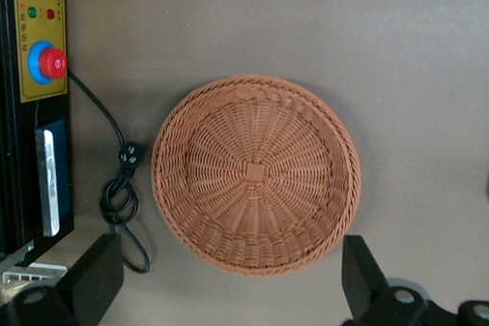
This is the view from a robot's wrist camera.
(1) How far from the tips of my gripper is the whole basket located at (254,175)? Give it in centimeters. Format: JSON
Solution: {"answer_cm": 39.4}
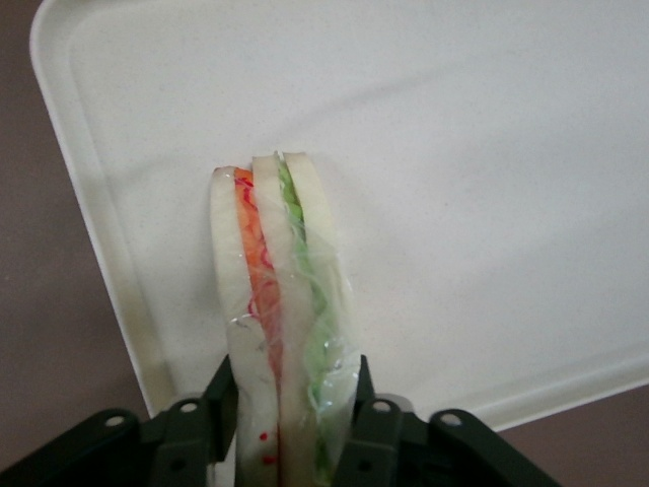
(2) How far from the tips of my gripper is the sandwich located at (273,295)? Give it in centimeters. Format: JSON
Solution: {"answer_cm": 5.1}
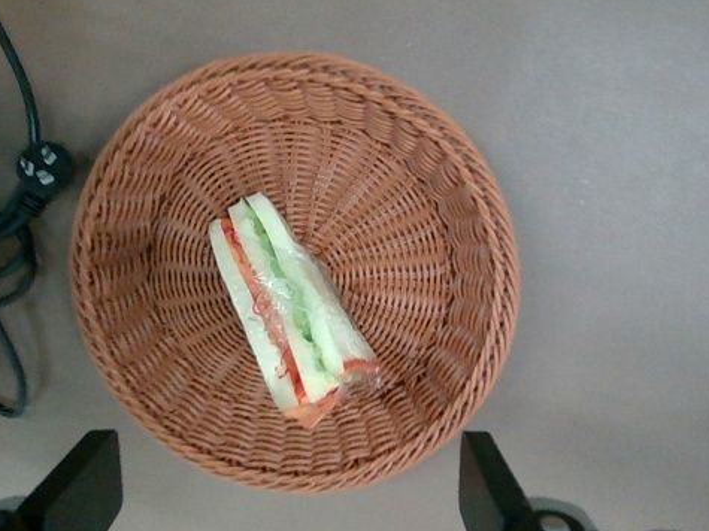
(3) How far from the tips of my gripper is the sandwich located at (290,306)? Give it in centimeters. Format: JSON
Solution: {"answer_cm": 17.3}
